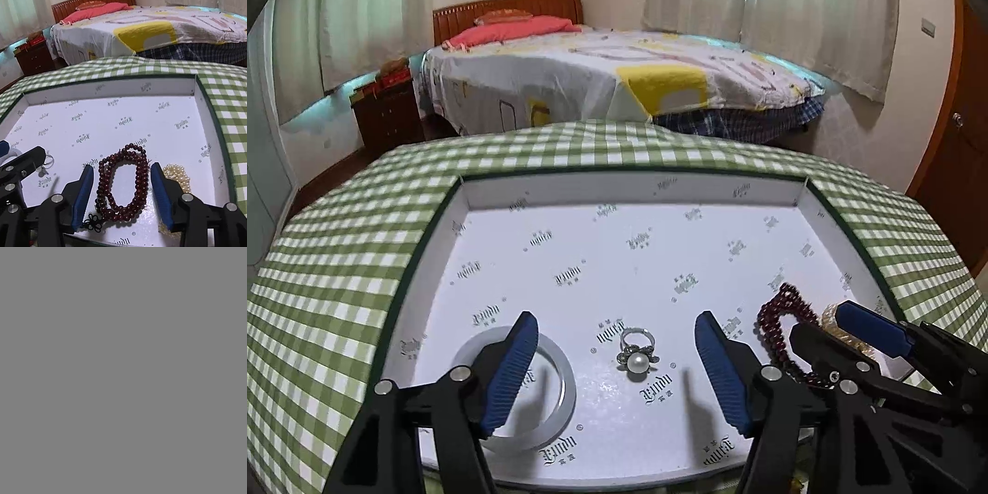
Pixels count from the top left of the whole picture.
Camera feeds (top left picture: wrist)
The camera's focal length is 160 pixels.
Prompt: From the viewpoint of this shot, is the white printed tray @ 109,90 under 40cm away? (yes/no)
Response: Yes.

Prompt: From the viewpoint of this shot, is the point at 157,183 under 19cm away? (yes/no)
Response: Yes.

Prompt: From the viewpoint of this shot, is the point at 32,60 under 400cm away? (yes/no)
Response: Yes.

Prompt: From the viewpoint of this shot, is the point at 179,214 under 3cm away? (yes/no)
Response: No.

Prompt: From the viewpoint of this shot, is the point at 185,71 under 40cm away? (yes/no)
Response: Yes.

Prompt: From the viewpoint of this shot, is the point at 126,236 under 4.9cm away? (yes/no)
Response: No.

